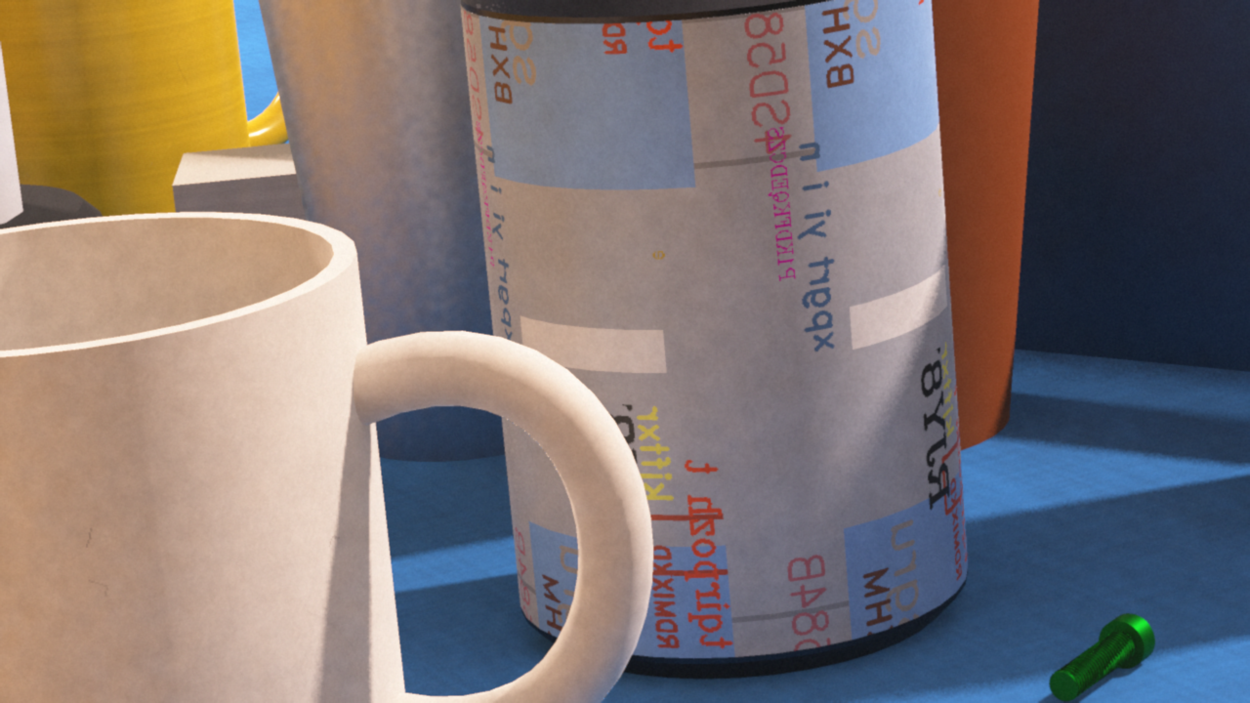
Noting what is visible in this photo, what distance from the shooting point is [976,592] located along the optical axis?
0.569 metres

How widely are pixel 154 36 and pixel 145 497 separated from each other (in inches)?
16.66

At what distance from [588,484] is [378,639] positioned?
3.6 centimetres

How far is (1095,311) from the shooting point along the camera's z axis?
70.1 centimetres

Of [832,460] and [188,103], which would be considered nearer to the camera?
[832,460]

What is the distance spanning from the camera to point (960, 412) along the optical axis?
0.645 m

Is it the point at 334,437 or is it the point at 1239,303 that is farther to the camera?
the point at 1239,303

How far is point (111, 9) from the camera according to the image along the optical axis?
83.1 cm

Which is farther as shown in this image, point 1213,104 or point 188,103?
point 188,103

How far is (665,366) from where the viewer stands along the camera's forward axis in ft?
1.718

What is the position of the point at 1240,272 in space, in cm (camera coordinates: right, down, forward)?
(12.1, -1.5, 67.8)

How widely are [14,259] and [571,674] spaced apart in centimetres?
10.4

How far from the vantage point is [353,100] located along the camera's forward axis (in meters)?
0.648

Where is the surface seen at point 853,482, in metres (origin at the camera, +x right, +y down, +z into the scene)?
(0.035, 0.020, 0.532)

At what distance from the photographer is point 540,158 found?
1.721ft

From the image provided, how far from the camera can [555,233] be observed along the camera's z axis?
0.527 meters

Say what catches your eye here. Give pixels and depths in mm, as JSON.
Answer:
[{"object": "bolt", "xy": [1104, 656], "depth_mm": 520}]

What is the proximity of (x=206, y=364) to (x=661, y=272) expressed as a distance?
0.356 ft
